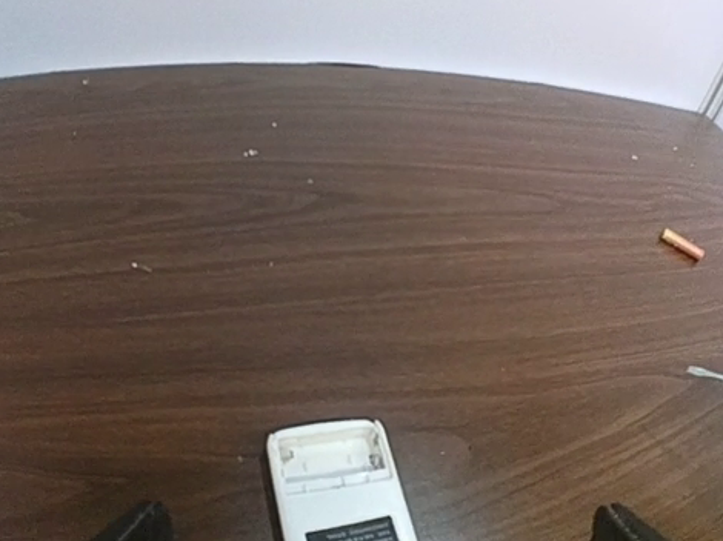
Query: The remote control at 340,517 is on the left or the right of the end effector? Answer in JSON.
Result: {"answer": "left"}
